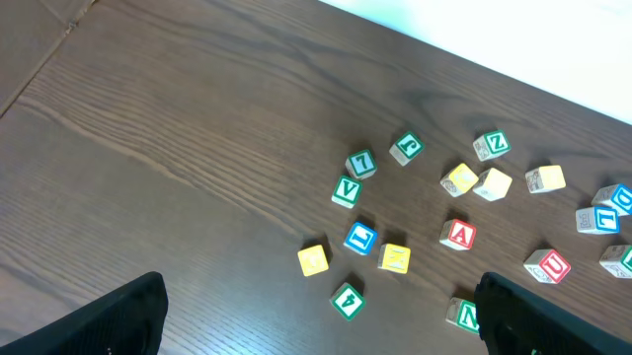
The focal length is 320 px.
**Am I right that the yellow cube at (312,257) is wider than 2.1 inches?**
nope

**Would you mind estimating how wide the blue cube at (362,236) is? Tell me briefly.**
I'd estimate 1.3 inches.

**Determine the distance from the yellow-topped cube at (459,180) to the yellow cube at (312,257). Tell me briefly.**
Close to 8.3 inches.

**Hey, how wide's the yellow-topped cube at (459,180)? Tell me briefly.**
Best guess: 1.5 inches.

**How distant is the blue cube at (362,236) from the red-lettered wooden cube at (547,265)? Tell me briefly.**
Best guess: 9.0 inches.

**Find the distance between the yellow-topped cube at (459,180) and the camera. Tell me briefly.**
I'd estimate 16.1 inches.

